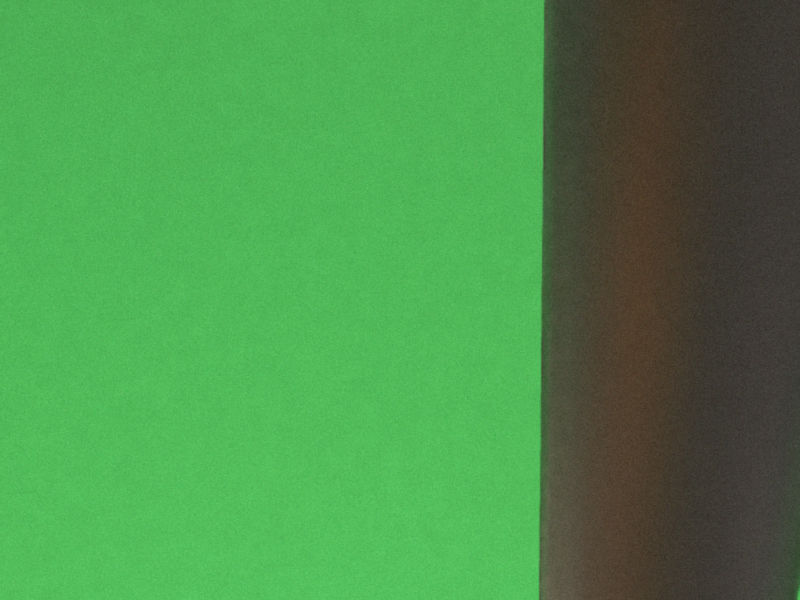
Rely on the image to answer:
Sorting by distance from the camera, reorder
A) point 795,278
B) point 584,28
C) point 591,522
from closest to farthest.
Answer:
point 584,28
point 795,278
point 591,522

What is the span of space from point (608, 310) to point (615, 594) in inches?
3.91

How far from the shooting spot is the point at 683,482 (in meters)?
0.414

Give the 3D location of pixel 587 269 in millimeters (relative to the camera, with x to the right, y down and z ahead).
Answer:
(44, -7, 386)

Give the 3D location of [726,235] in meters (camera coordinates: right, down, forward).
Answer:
(0.071, -0.014, 0.362)

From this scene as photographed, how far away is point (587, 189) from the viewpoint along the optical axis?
1.222ft

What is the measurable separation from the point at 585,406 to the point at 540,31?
7.584ft

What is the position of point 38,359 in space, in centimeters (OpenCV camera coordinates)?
(-43.9, 7.2, 201.2)

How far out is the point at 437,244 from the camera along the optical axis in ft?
7.395

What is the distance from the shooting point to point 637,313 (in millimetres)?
383

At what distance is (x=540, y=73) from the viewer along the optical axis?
2584 millimetres

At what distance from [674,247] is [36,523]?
155.5cm

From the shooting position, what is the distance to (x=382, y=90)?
250.4 cm

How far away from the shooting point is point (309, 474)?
192.5 cm

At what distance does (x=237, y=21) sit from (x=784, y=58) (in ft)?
7.610

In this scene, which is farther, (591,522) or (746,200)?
(591,522)

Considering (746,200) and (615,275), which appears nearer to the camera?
(746,200)

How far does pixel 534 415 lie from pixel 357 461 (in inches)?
9.34

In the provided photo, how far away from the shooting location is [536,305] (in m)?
2.185

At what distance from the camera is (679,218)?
36.1 cm

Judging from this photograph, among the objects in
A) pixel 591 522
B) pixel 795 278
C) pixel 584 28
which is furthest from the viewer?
pixel 591 522

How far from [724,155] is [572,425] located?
101 millimetres
